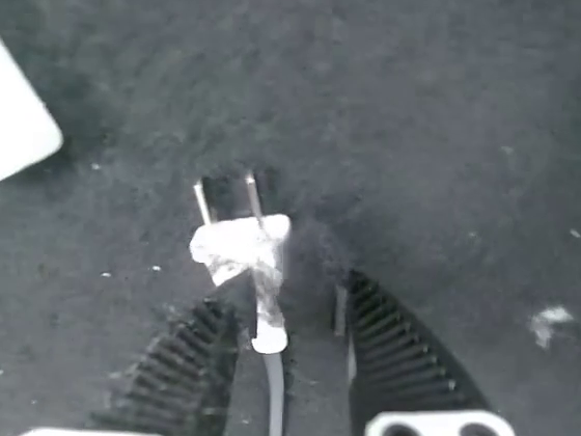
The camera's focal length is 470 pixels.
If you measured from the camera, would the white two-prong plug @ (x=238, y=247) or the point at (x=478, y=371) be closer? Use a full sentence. For the white two-prong plug @ (x=238, y=247) versus the point at (x=478, y=371), closer to the camera is the white two-prong plug @ (x=238, y=247).
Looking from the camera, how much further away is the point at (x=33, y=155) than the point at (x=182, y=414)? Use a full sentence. Along the viewing axis, the point at (x=33, y=155) lies beyond the point at (x=182, y=414) by 0.8 inches.
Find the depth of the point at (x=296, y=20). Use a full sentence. The camera is separated from the point at (x=296, y=20) by 4.0 inches.
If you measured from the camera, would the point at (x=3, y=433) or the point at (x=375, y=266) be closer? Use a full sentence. In the comparison between the point at (x=3, y=433) and the point at (x=375, y=266), the closer to the camera is the point at (x=375, y=266).
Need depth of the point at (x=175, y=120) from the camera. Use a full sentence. As far as I can tell, the point at (x=175, y=120) is 4.3 inches from the camera.
